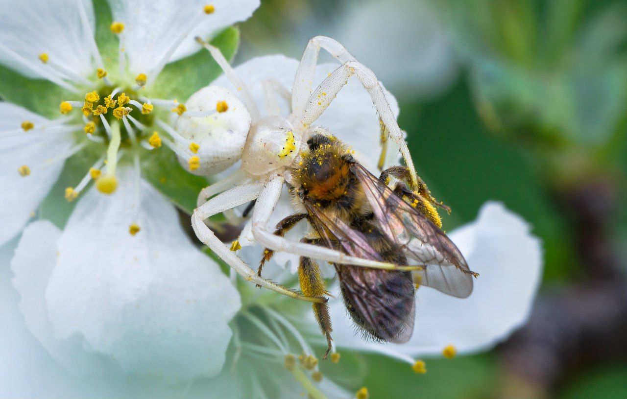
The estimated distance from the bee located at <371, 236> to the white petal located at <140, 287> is 0.5 in.
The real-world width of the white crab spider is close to 0.6 in.
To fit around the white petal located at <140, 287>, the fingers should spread 0.5 in.
